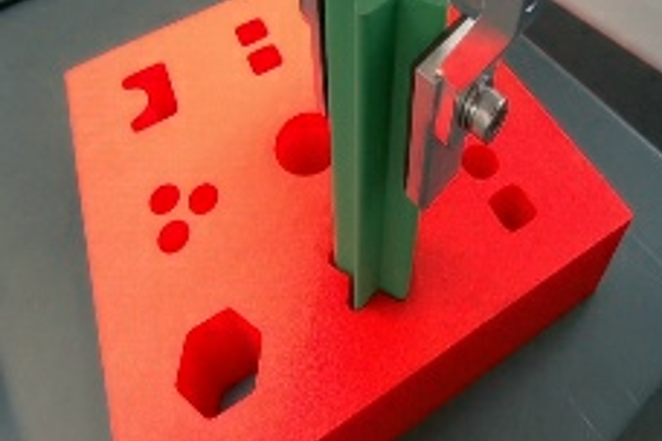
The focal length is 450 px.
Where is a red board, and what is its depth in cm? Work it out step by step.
Location: (204, 192)
Edges: (128, 44), (409, 424)
Size in pixels = √((409 − 128)² + (424 − 44)²) = 473 px
True size ≈ 23.7 cm
Distance = focal length × true size ÷ size in pixels = 450 × 23.7 ÷ 473 = 22.5 cm
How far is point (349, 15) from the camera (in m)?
0.126
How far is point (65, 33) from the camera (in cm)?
38.2
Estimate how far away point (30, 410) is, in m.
0.230
